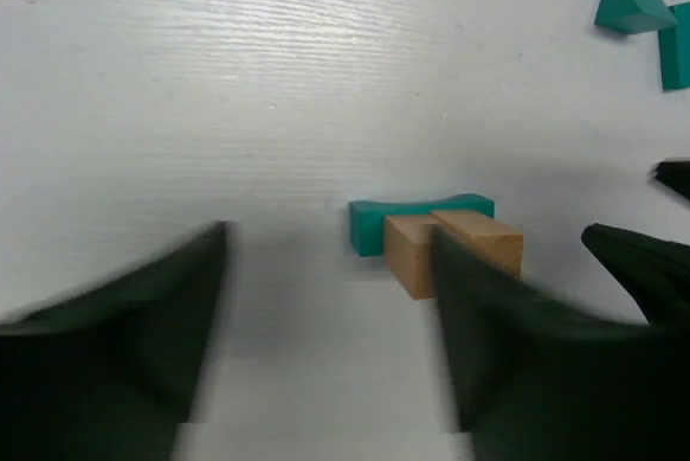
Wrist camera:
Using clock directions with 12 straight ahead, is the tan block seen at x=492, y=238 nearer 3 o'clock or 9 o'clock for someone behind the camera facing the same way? 3 o'clock
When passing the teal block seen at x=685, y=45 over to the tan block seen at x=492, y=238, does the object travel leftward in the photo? yes
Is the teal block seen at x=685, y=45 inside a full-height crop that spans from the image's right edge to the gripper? yes
